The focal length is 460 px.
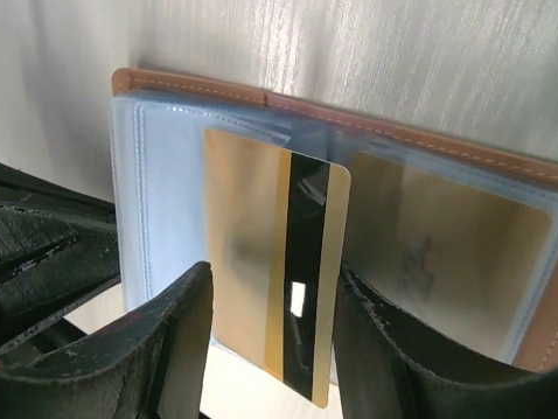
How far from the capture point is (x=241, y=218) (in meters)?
0.14

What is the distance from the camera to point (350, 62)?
0.13m

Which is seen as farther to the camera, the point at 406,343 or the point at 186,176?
the point at 186,176

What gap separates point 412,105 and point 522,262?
0.05m

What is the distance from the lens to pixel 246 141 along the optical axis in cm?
13.0

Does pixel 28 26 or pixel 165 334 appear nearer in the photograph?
pixel 165 334

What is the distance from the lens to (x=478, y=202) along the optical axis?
0.12 meters

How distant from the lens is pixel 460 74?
11.4 cm

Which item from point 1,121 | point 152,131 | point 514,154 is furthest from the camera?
point 1,121

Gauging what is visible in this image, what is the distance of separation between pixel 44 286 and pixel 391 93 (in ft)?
0.46

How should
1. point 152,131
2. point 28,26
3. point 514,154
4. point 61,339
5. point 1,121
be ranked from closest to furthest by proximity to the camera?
point 514,154 < point 152,131 < point 28,26 < point 1,121 < point 61,339

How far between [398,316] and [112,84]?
0.436 feet

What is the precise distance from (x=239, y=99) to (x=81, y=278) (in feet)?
0.30

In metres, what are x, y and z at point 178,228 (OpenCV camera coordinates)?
(-0.034, 0.006, 0.157)

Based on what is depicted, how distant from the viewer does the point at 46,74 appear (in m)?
0.20

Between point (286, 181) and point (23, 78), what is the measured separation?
152 millimetres

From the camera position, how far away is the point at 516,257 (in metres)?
0.12

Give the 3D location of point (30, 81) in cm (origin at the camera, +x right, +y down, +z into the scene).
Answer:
(-11.1, -5.8, 20.5)

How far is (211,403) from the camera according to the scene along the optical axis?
22.9cm

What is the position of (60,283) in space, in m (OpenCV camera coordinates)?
(-0.083, 0.028, 0.172)

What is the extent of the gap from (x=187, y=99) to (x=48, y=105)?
95 mm

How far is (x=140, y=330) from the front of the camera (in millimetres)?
88

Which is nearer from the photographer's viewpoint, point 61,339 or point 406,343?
point 406,343
